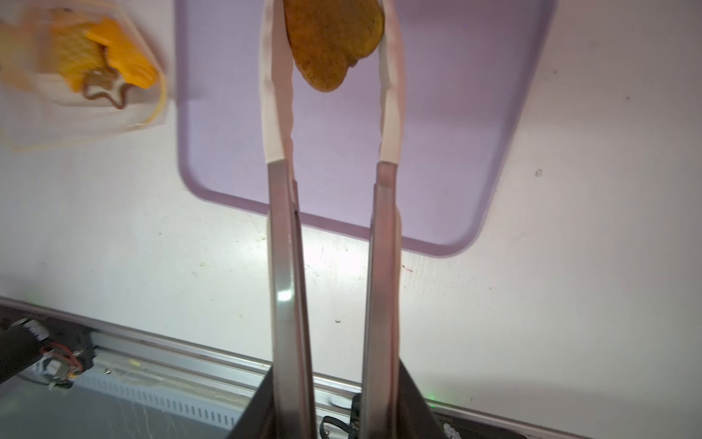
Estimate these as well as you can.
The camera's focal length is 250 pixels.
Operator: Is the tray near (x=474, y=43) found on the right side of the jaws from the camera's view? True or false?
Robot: true
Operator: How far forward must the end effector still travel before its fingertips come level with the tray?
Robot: 179 millimetres
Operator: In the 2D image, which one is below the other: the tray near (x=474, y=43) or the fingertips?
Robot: the fingertips
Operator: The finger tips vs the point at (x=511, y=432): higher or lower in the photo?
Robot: higher
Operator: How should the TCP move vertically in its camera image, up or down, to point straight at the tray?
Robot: up
